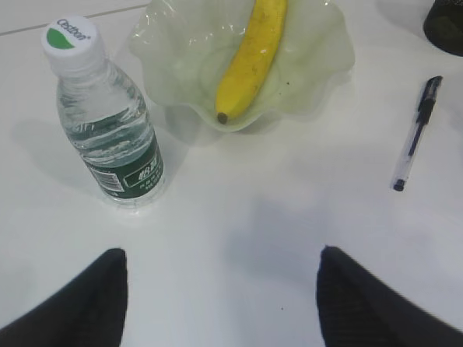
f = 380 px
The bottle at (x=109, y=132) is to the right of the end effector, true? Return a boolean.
false
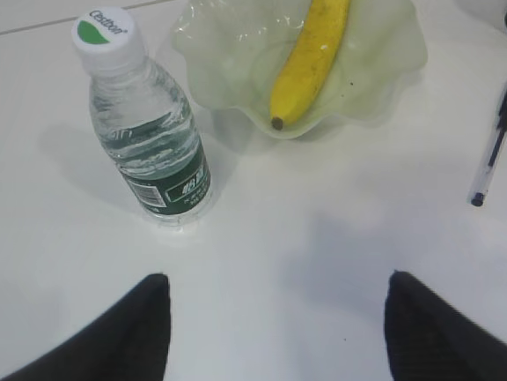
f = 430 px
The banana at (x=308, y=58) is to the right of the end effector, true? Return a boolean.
true
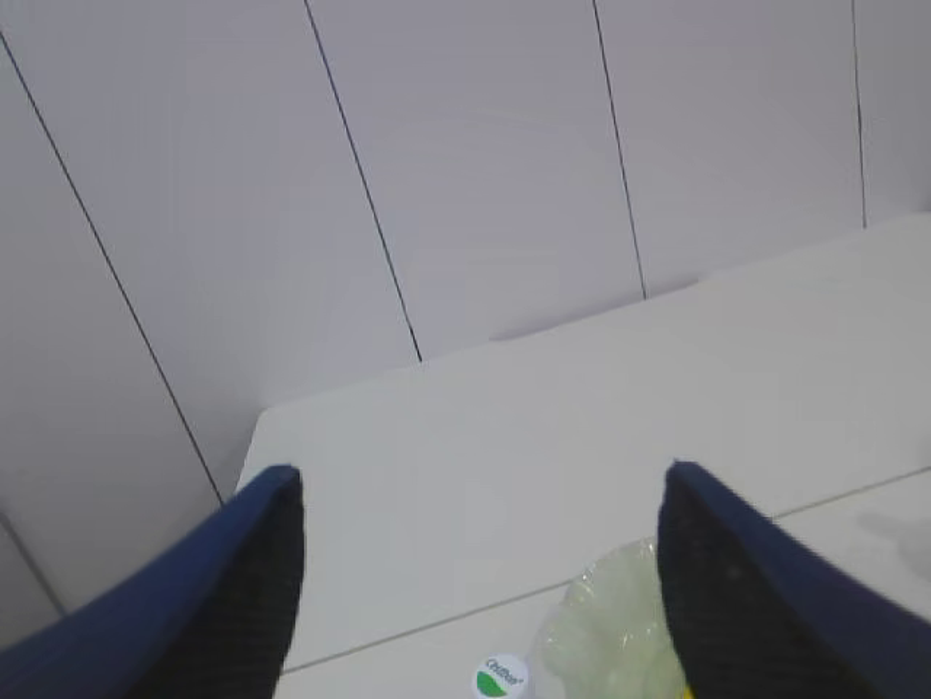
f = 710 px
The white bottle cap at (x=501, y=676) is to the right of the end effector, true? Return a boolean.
true
